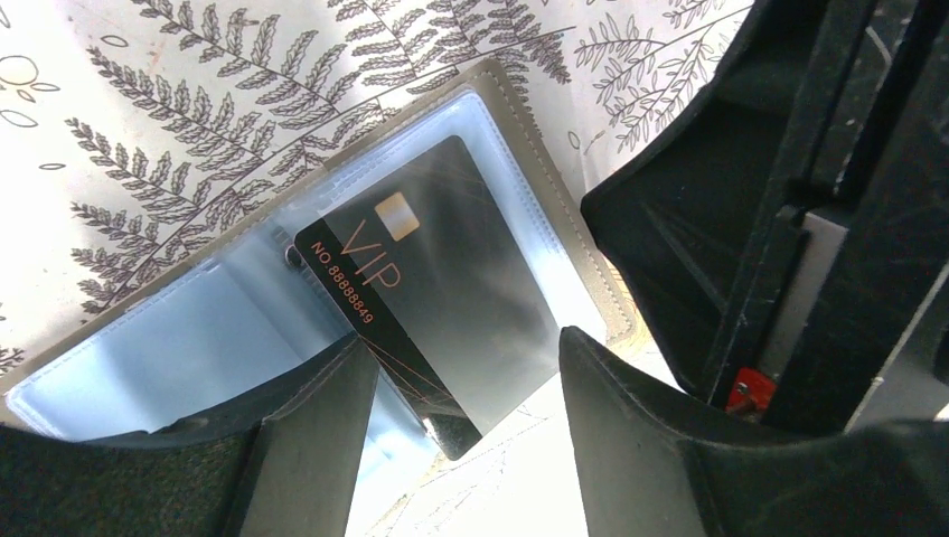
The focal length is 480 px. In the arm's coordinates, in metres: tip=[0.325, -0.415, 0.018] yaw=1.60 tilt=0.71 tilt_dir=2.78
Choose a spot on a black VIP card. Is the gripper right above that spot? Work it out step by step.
Black VIP card: at (413, 256)
Where the gripper would land: (469, 334)
Gap right in the picture ~ -0.018 m
Gap up in the picture ~ 0.027 m
Picture right, in the arm's axes = (cos(yaw), sin(yaw)) = (cos(1.60), sin(1.60)) = (-0.029, 1.000)
Picture up, in the arm's axes = (-sin(yaw), cos(yaw)) = (-1.000, -0.029)
Move = gap right * picture right + gap up * picture up = -0.018 * (-0.029, 1.000) + 0.027 * (-1.000, -0.029) = (-0.026, -0.019) m
New position = tip + move = (0.325, -0.415) + (-0.026, -0.019) = (0.299, -0.434) m
Length of the move = sqrt((-0.026)**2 + (-0.019)**2) = 0.032 m
Lined up (within 0.02 m)? 0.032 >= 0.02, so no
